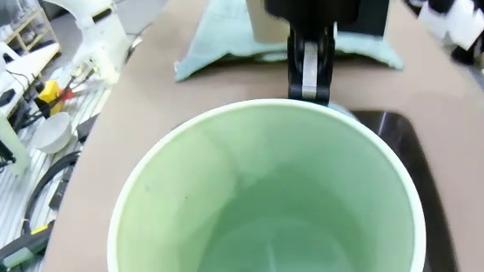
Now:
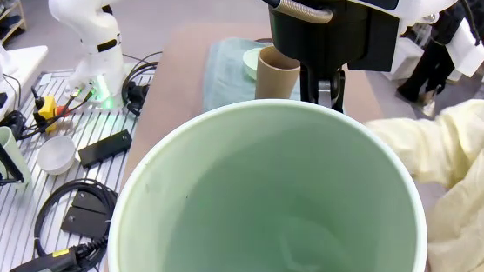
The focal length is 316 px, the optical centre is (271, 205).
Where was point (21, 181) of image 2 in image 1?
[12, 161]
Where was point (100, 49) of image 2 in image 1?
[95, 21]
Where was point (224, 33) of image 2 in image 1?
out of view
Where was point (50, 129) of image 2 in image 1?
[54, 112]
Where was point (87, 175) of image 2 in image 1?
[81, 148]
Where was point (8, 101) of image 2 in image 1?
[16, 96]
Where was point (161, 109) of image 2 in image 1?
[148, 56]
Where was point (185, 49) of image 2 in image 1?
[185, 3]
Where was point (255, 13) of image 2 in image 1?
out of view
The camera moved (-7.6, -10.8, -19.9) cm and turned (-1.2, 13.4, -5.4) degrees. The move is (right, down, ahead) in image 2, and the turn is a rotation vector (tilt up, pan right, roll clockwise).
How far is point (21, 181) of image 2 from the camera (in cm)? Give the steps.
Match in image 1: (12, 161)
Lens distortion: too large to triangulate
Depth ≈ 57.5 cm
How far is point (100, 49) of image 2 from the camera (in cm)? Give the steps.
Match in image 1: (95, 21)
Lens distortion: too large to triangulate
Depth ≈ 69.5 cm
